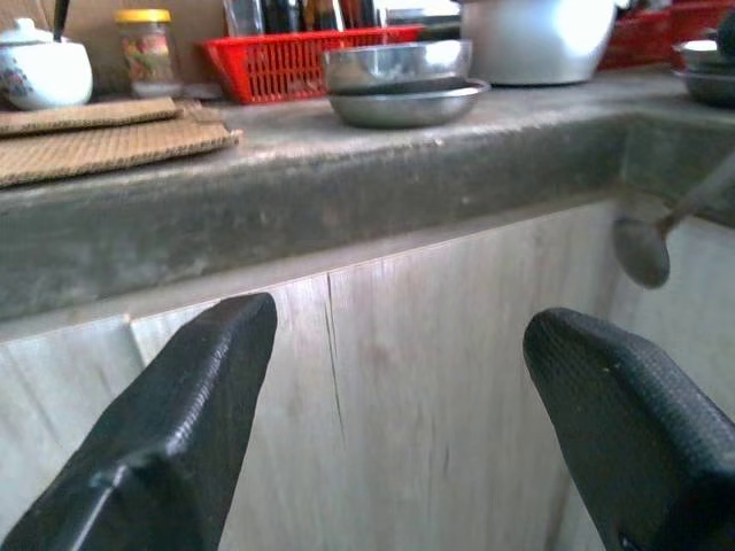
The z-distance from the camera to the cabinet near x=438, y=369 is 48 centimeters.
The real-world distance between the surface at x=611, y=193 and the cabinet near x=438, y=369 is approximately 26 centimeters.
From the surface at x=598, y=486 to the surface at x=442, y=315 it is 38 centimeters.
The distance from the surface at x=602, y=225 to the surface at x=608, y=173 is 6 centimeters.
